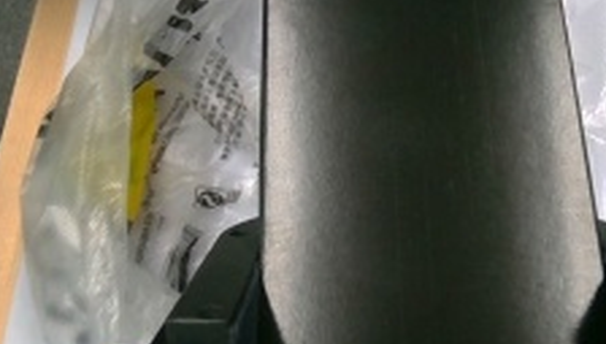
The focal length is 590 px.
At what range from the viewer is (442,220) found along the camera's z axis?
83 millimetres

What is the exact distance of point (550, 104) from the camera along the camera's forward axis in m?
0.09

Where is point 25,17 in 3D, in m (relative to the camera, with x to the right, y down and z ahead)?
(-0.485, -0.270, 1.123)

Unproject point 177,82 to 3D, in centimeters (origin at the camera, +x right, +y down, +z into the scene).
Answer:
(-5.8, -4.2, 29.2)

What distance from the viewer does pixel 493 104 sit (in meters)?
0.09

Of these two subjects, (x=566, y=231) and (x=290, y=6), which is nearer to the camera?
(x=566, y=231)

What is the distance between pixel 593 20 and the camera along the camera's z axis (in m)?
0.26

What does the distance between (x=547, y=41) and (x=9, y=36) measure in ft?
3.85

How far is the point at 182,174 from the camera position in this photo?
0.28m

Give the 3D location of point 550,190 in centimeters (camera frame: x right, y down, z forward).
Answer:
(3.7, 0.3, 8.4)

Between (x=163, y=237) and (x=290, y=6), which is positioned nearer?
(x=290, y=6)

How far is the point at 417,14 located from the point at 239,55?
19.7 cm

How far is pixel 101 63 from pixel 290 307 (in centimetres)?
19.2

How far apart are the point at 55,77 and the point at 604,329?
0.32 metres

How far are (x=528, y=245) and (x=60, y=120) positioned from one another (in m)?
0.21

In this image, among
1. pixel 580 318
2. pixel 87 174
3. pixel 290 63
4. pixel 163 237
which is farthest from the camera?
pixel 163 237

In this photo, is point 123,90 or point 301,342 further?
point 123,90

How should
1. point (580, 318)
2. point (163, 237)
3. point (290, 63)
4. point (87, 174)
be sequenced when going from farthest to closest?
point (163, 237), point (87, 174), point (290, 63), point (580, 318)

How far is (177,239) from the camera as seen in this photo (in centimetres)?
27.1

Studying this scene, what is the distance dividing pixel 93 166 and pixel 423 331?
0.589 ft

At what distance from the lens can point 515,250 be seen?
8.1 centimetres

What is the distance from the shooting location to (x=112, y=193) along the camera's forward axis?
22.2 cm

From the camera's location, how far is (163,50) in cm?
28.0
